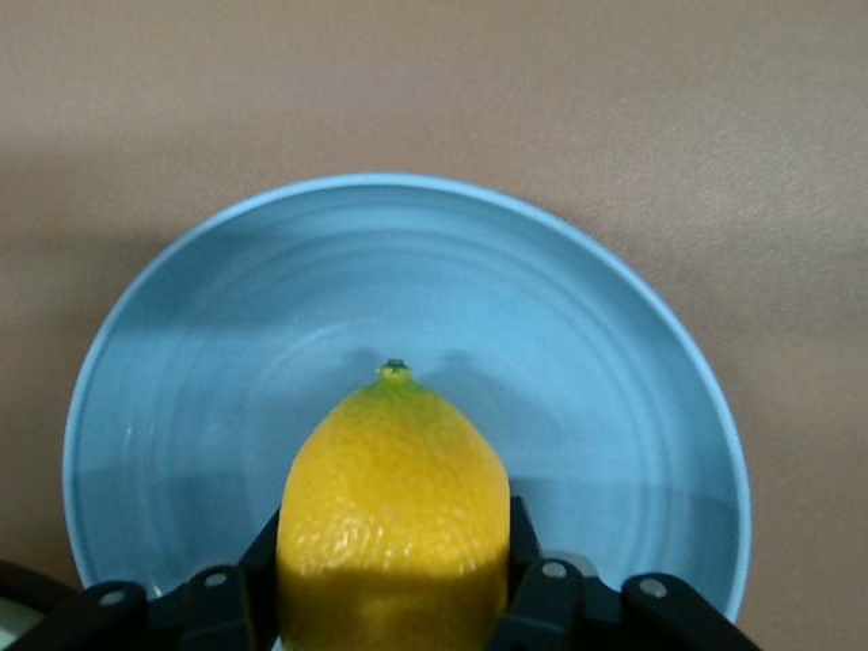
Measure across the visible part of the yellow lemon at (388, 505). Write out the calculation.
Physical size ≈ 5.3 cm
Opposite edges: (281, 505), (509, 505)
Size in the image = 509 - 281 = 228 px
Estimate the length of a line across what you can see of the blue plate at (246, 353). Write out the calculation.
Physical size ≈ 17.4 cm
Opposite edges: (79, 374), (728, 406)
Size in the image = √((728 - 79)² + (406 - 374)²) = 650 px
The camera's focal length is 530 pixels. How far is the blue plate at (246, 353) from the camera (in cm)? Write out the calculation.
Depth = focal length × physical size / size in the image = 530 × 17.4 / 650 = 14.2 cm
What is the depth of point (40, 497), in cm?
19.0
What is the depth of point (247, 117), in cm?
15.9
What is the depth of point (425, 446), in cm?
11.8
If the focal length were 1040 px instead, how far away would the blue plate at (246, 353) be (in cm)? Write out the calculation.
Depth = focal length × physical size / size in the image = 1040 × 17.4 / 650 = 27.8 cm
